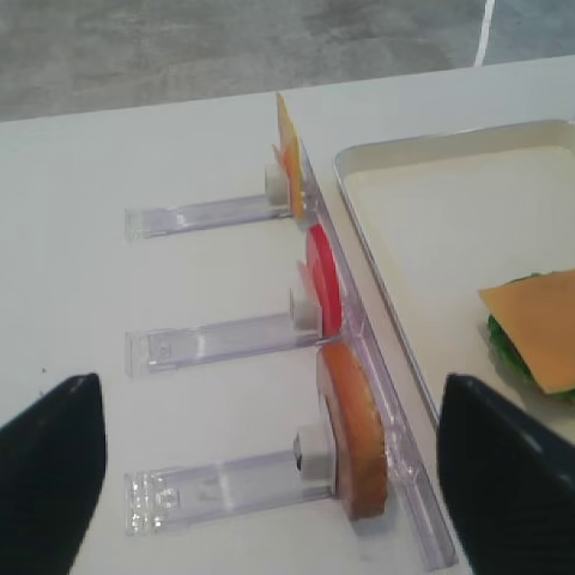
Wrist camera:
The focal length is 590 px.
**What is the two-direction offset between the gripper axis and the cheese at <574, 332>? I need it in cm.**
You'd move 20.1 cm to the right and 11.3 cm down.

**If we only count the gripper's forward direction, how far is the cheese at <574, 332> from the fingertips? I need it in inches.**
I'd say 9.3 in.

